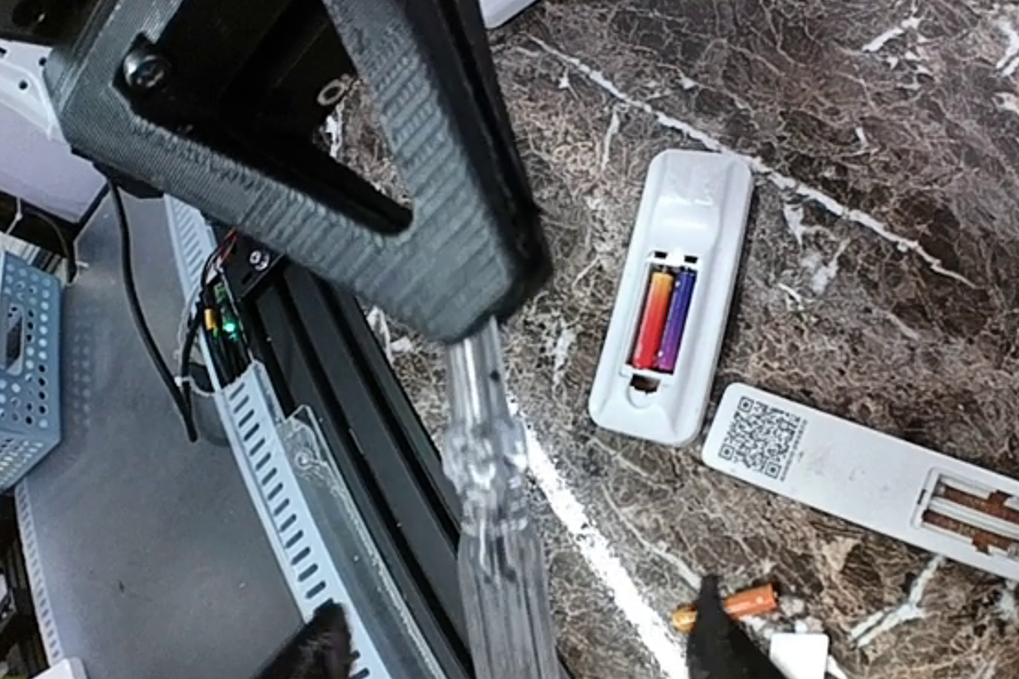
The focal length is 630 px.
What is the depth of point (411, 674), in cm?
27.9
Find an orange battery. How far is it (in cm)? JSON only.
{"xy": [653, 317], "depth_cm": 26.2}
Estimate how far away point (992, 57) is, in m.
0.234
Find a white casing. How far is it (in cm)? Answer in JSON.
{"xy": [694, 203], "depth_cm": 26.5}
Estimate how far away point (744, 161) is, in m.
0.264
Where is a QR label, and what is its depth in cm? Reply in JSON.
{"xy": [764, 433], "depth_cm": 22.6}
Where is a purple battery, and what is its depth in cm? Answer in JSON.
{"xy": [683, 293], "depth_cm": 25.8}
